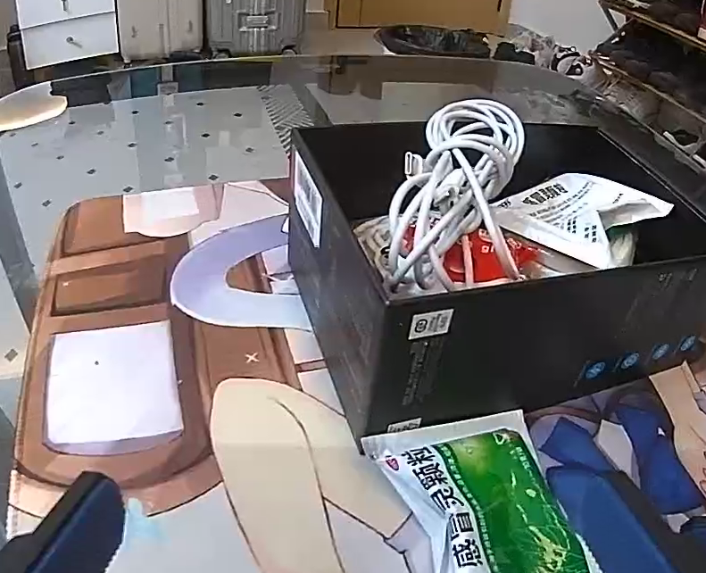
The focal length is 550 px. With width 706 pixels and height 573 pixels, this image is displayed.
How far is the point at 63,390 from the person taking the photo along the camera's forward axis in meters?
0.201

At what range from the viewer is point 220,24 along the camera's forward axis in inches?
66.65

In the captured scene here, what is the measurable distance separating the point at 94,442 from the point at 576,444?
19.0cm

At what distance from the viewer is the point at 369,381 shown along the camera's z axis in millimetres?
169

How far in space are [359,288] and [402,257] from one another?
1.7 centimetres

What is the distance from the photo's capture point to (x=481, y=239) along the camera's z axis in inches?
8.38

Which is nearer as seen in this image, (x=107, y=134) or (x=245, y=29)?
(x=107, y=134)

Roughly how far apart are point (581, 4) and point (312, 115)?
83.40 inches

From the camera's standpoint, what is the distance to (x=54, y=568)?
0.073 metres

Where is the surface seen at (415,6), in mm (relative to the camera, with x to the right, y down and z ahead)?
(290, -1318, 2332)

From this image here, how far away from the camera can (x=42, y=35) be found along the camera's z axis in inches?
59.13

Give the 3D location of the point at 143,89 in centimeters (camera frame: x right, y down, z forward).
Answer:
(-19.9, -18.9, 47.3)

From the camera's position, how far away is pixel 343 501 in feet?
0.588

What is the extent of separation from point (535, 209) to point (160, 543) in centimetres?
20.7

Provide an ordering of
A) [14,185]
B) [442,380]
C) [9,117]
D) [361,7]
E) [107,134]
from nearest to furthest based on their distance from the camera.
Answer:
[442,380] < [14,185] < [107,134] < [9,117] < [361,7]

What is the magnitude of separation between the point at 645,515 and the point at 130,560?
0.151 metres

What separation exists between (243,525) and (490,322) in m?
0.104

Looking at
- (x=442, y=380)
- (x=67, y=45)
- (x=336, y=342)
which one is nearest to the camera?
(x=442, y=380)

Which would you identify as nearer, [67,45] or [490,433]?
[490,433]

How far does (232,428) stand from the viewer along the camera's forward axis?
0.197 metres

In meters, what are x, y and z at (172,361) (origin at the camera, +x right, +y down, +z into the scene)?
(-0.076, 0.031, 0.220)

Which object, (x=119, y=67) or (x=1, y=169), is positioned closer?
(x=1, y=169)

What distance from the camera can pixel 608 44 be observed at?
165.5 centimetres
